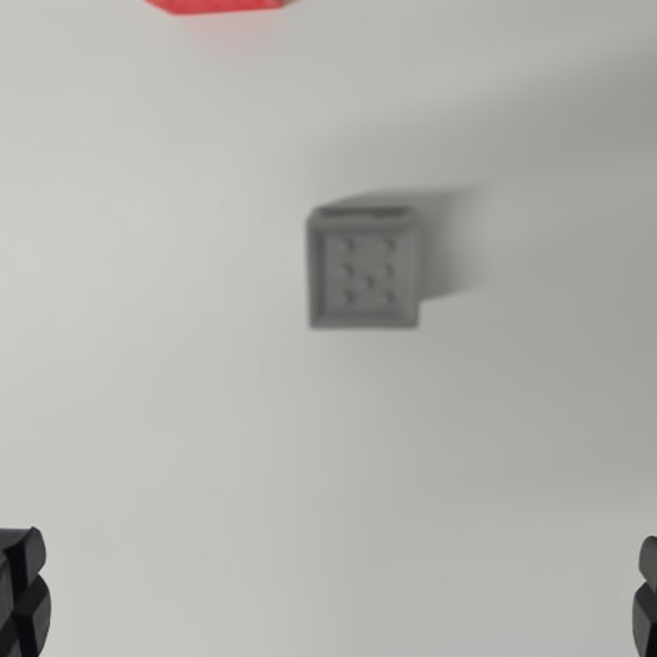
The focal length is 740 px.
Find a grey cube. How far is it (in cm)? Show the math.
Pixel: (364, 249)
Edges: (308, 267), (420, 267)
Size in pixels = 420 - 308 = 112 px
Physical size: about 5.4 cm
Distance = focal length * physical size / size in pixels = 740 * 5.4 / 112 = 35.7 cm
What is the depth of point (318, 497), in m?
0.45
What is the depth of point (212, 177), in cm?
39.6
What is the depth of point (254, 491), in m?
0.45
